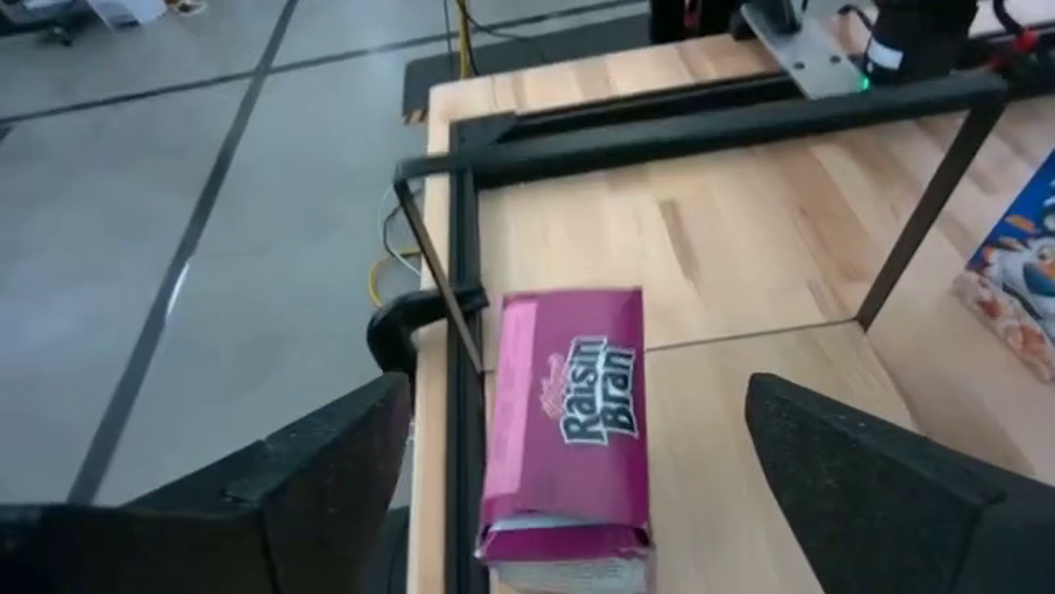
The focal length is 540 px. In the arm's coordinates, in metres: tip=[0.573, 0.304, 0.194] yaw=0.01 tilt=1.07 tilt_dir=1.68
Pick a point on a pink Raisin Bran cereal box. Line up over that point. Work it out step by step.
Pink Raisin Bran cereal box: pixel (566, 535)
Going straight down, the gripper lands at: (591, 436)
Offset right in the picture ~ -0.008 m
Offset up in the picture ~ -0.020 m
Picture right, in the arm's axes = (cos(yaw), sin(yaw)) = (cos(0.01), sin(0.01)) = (1.000, 0.010)
Picture up, in the arm's axes = (-sin(yaw), cos(yaw)) = (-0.010, 1.000)
Move = offset right * picture right + offset up * picture up = -0.008 * (1.000, 0.010) + (-0.020) * (-0.010, 1.000) = (-0.008, -0.020) m
Target = tip + move = (0.573, 0.304) + (-0.008, -0.020) = (0.565, 0.284) m
Length of the move = sqrt((-0.008)**2 + (-0.020)**2) = 0.022 m
Lined up before moving (within 0.02 m)? 0.022 >= 0.02, so no
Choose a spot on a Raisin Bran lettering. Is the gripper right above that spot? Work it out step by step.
Raisin Bran lettering: pixel (599, 368)
Going straight down, the gripper lands at: (591, 436)
Offset right in the picture ~ 0.003 m
Offset up in the picture ~ 0.018 m
Picture right, in the arm's axes = (cos(yaw), sin(yaw)) = (cos(0.01), sin(0.01)) = (1.000, 0.010)
Picture up, in the arm's axes = (-sin(yaw), cos(yaw)) = (-0.010, 1.000)
Move = offset right * picture right + offset up * picture up = 0.003 * (1.000, 0.010) + 0.018 * (-0.010, 1.000) = (0.003, 0.018) m
Target = tip + move = (0.573, 0.304) + (0.003, 0.018) = (0.576, 0.322) m
Length of the move = sqrt(0.003**2 + 0.018**2) = 0.018 m
Lined up (within 0.02 m)? 0.018 < 0.02, so yes
